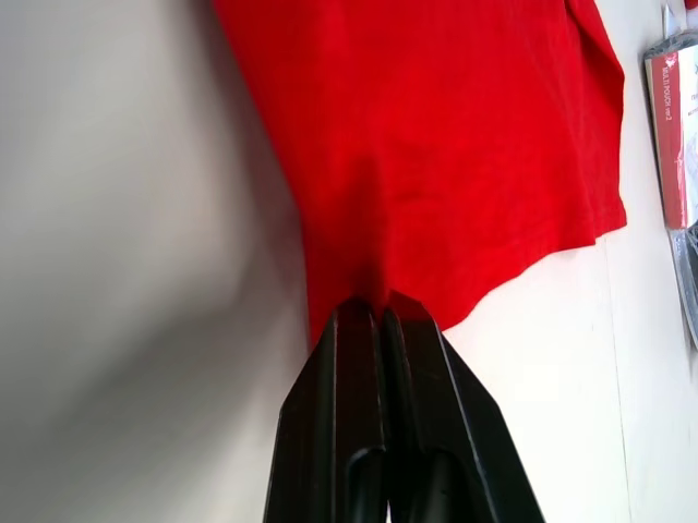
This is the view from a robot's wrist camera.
farther of the surface at <419, 172> and the surface at <382, 241> = the surface at <419, 172>
the surface at <29, 433> camera range = 0.067 m
camera-to-surface at <193, 282> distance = 0.085 m
the surface at <569, 39> depth estimate = 0.236 m
the surface at <285, 224> z-depth = 0.100 m
